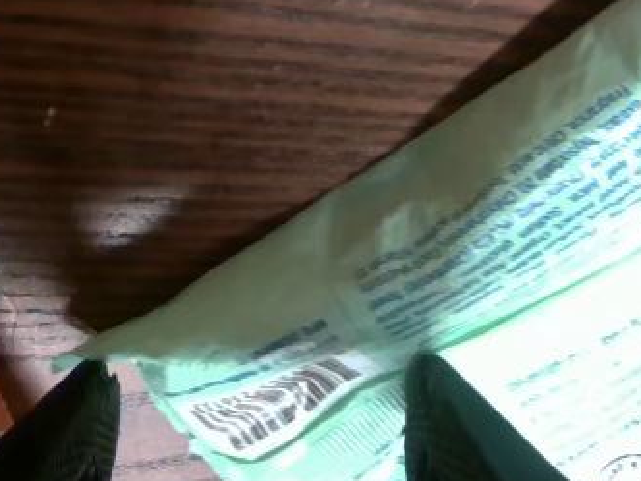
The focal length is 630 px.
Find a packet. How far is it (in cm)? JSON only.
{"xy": [497, 254], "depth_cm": 8.7}
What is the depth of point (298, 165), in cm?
9.6
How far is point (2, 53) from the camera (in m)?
0.08
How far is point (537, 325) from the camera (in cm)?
9.5
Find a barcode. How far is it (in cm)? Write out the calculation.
Position in the image: (248, 414)
Endpoints: (211, 429), (348, 382)
Size in pixels = √((348 − 211)² + (429 − 382)²) = 145 px
True size ≈ 2.3 cm
Distance from the camera = focal length × true size ÷ size in pixels = 630 × 2.3 ÷ 145 = 10.0 cm
